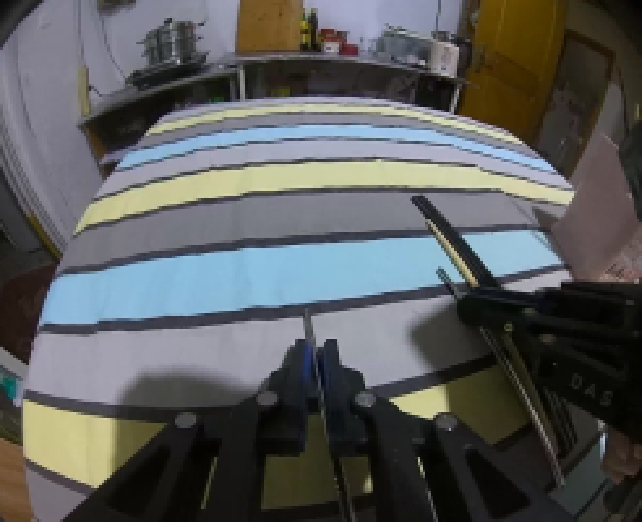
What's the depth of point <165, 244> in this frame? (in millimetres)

about 159 mm

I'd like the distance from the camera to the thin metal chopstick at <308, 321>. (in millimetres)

about 132 mm

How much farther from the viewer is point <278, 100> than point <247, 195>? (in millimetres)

about 182 mm

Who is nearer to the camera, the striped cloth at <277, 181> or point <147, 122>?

the striped cloth at <277, 181>

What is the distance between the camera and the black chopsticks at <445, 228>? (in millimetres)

about 186 mm

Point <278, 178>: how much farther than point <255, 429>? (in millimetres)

about 151 mm

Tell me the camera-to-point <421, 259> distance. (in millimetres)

about 165 mm

